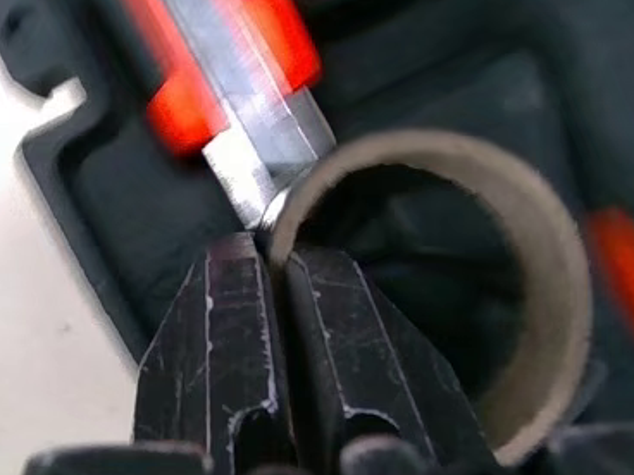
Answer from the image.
Prompt: does the brownish tape roll at (548, 265) exceed 4 centimetres in distance from the camera
(A) Yes
(B) No
Response: (A)

Prompt: Please report the distance between the lens and pixel (472, 4).
(A) 12.2 centimetres
(B) 21.1 centimetres
(C) 36.5 centimetres
Response: (A)

Prompt: Could you estimate how far pixel (211, 183) is from the camera?
(A) 3.5 centimetres
(B) 1.9 centimetres
(C) 6.2 centimetres
(D) 11.0 centimetres
Response: (D)

Prompt: How far from the brownish tape roll at (548, 265) is pixel (472, 4)?
(A) 10.3 centimetres
(B) 4.7 centimetres
Response: (B)

Prompt: I'd like the distance from the camera to pixel (224, 209).
(A) 10.9 centimetres
(B) 16.2 centimetres
(C) 24.0 centimetres
(D) 7.4 centimetres
Response: (A)

Prompt: What's the z-distance of pixel (321, 143) from the camera?
(A) 2.8 centimetres
(B) 11.1 centimetres
(C) 5.5 centimetres
Response: (B)

Prompt: For pixel (374, 455) and pixel (261, 293), which is farther from the camera?
(A) pixel (261, 293)
(B) pixel (374, 455)
Response: (A)

